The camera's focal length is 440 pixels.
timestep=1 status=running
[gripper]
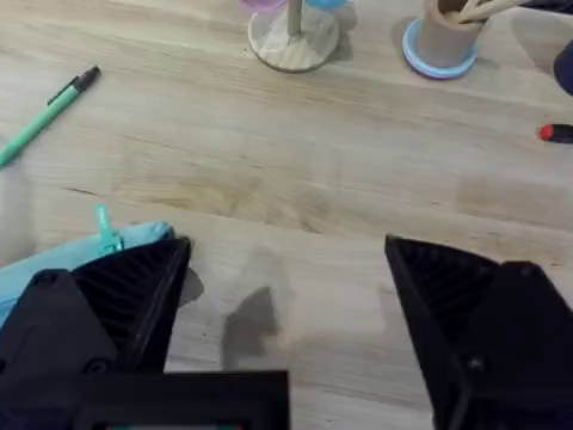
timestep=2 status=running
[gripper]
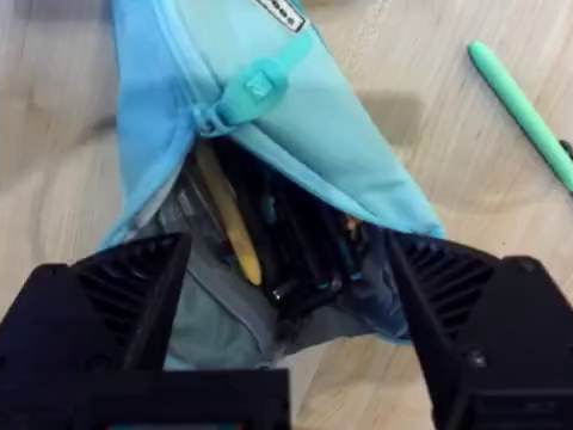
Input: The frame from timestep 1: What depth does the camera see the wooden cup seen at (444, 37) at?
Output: Its depth is about 16.7 inches.
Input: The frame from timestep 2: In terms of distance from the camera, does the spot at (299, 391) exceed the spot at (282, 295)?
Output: yes
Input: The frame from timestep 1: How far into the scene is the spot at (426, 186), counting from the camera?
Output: I'd say 17.1 inches.
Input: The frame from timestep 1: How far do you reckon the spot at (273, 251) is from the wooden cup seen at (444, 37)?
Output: Looks like 10.5 inches.
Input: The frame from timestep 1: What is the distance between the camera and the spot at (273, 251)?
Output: 16.1 inches or so.
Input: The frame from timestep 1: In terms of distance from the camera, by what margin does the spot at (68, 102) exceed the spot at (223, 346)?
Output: My estimate is 2.6 inches.
